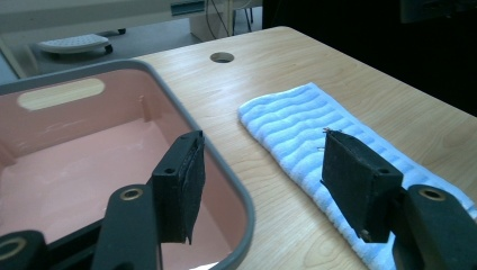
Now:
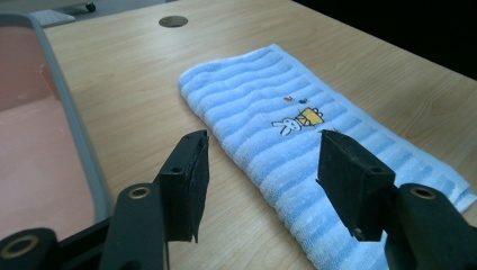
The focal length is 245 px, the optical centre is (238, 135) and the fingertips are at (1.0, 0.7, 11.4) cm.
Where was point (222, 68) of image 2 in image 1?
[272, 101]
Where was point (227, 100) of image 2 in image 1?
[281, 128]
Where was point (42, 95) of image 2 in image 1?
[135, 117]
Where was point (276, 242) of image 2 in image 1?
[326, 237]
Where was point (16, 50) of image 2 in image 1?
[128, 85]
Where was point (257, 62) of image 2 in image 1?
[298, 97]
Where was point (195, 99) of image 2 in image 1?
[254, 126]
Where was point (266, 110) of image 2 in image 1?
[312, 138]
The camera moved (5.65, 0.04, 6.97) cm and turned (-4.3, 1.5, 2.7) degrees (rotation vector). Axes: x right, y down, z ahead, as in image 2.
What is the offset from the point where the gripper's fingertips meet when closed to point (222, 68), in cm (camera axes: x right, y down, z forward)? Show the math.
Same point in image 1: (272, 101)
Lens distortion: small
With the camera's turn undone = (272, 101) rotated by (4.3, -1.5, -2.7) degrees = (264, 81)
Shift in x = 264 - 222 = 42 px
Pixels from centre = 264 - 238 = 26 px
Depth = (focal length * move right - pixels from centre * move ahead) / shift = (245 * 5.65 - 26 * 6.97) / 42 = (1384.25 - 181.22) / 42 = 1203.03 / 42 = 28.6 cm
Right of the camera = (x - centre x) * depth / focal length = (222 - 238) * 28.6 / 245 = -1.9 cm
Down from the camera = (y - centre y) * depth / focal length = (68 - 135) * 28.6 / 245 = -7.8 cm
Offset = (right, down, depth) - fingertips = (-1.9, -7.8, 28.6) - (1.0, 0.7, 11.4) = (-2.9, -8.5, 17.2) cm
Between the fingers? no
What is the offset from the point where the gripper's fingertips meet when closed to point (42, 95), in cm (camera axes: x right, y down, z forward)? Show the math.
Same point in image 1: (135, 117)
Lens distortion: small
With the camera's turn undone = (135, 117) rotated by (4.3, -1.5, -2.7) degrees = (125, 103)
Shift in x = 125 - 42 = 83 px
Pixels from centre = 125 - 238 = -113 px
Depth = (focal length * move right - pixels from centre * move ahead) / shift = (245 * 5.65 - (-113) * 6.97) / 83 = (1384.25 - (-787.61)) / 83 = 2171.86 / 83 = 26.2 cm
Right of the camera ≈ -21.3 cm
Down from the camera ≈ -4.3 cm
Offset = (right, down, depth) - fingertips = (-21.3, -4.3, 26.2) - (1.0, 0.7, 11.4) = (-22.3, -5.0, 14.8) cm
Between the fingers? no
